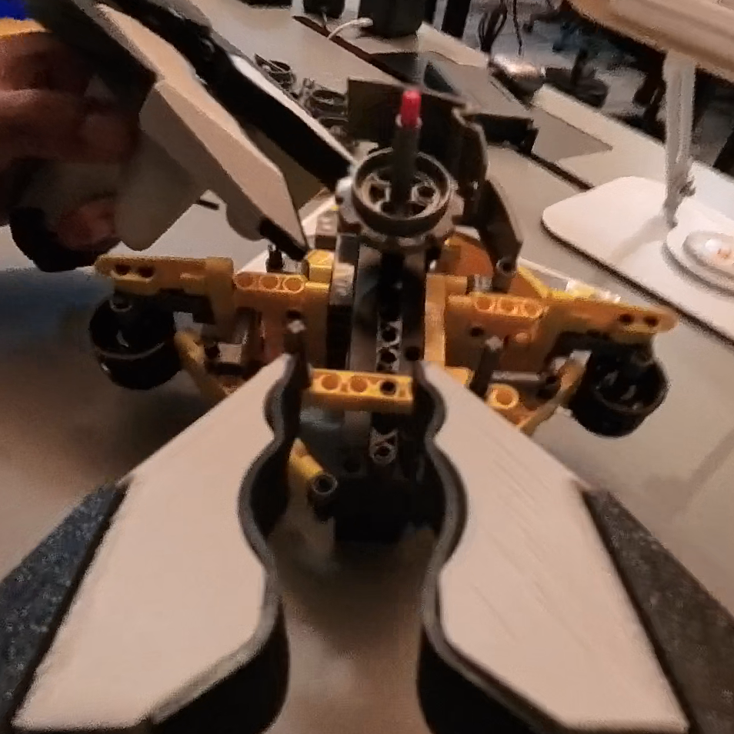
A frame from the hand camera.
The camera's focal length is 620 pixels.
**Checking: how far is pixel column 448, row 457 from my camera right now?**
About 101 millimeters.

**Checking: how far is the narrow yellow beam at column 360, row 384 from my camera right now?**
About 173 millimeters.

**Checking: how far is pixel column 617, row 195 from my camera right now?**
About 496 millimeters.

